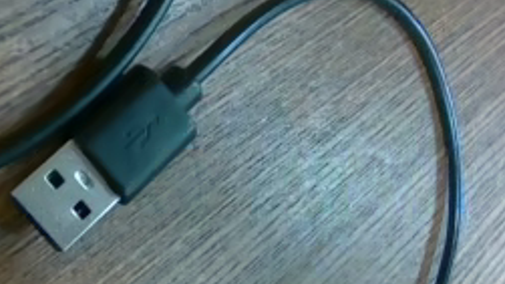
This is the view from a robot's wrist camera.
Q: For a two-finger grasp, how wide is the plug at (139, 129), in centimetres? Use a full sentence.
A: In reality, the plug at (139, 129) is 1.3 centimetres wide.
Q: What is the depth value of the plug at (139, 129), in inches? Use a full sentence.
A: From the viewpoint of this photo, the plug at (139, 129) is 4.0 inches away.
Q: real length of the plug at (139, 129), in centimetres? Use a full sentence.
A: The real-world length of the plug at (139, 129) comes to approximately 3.0 centimetres.
